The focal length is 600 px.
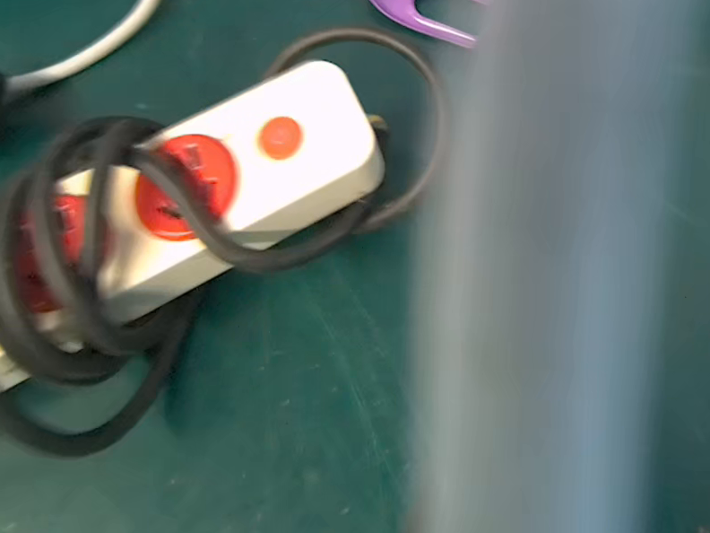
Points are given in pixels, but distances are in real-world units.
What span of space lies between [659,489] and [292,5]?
27.9 centimetres

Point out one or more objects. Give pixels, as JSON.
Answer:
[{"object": "cord", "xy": [442, 120]}]

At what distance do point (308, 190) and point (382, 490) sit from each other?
104mm

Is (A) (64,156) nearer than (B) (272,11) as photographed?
Yes

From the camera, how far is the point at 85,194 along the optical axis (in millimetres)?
231

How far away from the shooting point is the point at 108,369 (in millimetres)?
238

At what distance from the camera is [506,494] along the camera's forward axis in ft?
0.752

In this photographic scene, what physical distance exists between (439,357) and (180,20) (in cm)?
22.2

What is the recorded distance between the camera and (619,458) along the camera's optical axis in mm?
229

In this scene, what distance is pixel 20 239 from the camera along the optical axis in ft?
0.727

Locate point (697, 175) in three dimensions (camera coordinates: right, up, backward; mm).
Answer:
(165, 39, -265)

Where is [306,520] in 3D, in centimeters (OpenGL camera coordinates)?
(-1.4, -7.9, -23.9)

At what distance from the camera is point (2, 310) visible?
0.215 meters

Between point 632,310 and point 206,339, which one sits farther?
point 206,339

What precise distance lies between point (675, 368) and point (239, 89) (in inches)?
9.33

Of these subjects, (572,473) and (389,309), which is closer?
(572,473)

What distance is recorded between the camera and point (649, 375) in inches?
9.35

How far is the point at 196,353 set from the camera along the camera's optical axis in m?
0.267
